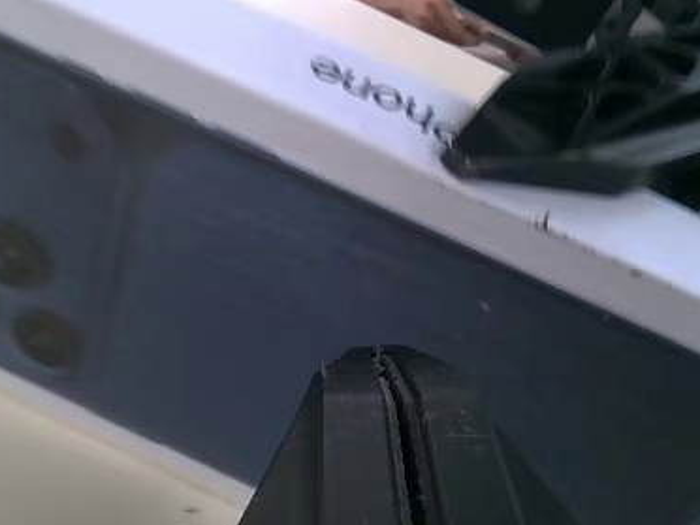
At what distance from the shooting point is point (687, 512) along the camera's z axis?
5.21 inches

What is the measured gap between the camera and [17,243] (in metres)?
0.131

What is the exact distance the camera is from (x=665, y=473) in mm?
128

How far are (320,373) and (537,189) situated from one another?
0.052m

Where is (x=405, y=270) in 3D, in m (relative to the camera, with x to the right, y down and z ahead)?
(0.009, 0.001, 0.117)

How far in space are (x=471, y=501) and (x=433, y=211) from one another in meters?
0.057

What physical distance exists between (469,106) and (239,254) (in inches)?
1.85

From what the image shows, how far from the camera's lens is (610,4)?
17.6cm

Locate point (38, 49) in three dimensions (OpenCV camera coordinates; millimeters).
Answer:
(-47, -32, 110)

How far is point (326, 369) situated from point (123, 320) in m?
0.067

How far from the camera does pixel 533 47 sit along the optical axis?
0.614ft

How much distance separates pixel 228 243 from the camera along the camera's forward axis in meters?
0.121

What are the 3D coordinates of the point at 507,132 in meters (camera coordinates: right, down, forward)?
(0.023, -0.019, 0.114)

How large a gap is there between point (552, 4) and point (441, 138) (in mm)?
83

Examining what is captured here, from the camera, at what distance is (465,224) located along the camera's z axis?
0.112m

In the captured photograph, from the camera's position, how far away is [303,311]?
125 mm

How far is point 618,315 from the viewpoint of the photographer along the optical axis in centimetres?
11.5

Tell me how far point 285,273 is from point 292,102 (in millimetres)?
28
